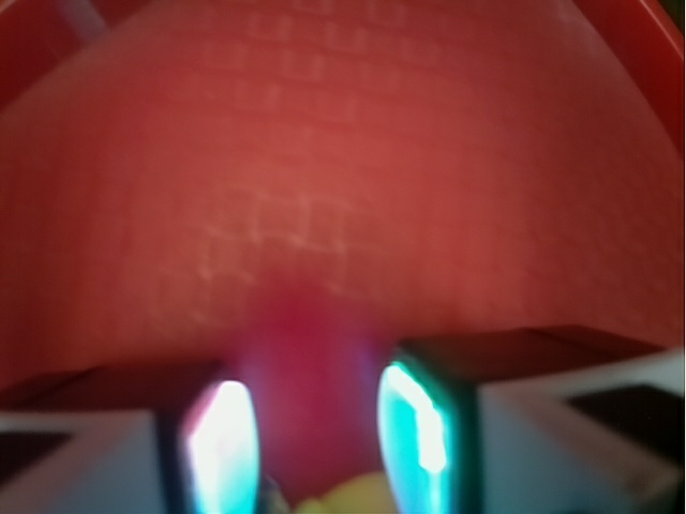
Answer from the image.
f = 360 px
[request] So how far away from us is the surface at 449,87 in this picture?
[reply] 7.8 cm
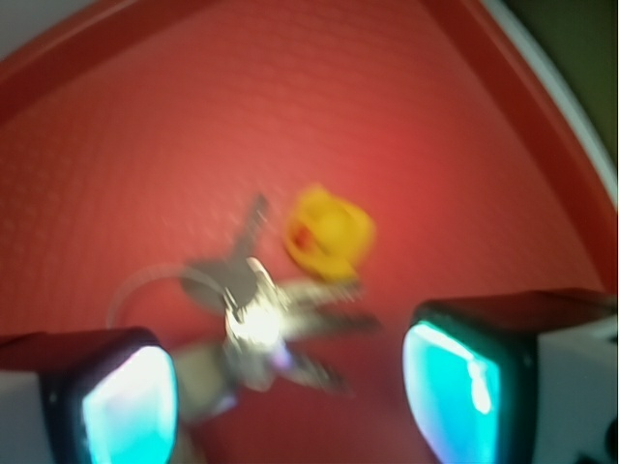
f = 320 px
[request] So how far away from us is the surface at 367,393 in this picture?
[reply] 13.4 cm
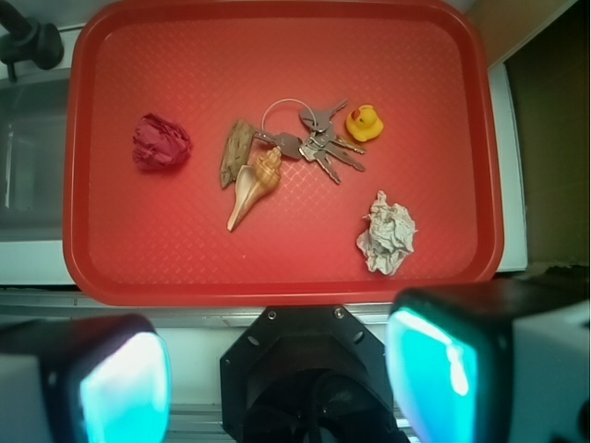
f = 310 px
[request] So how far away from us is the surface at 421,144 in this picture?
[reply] 29.7 cm
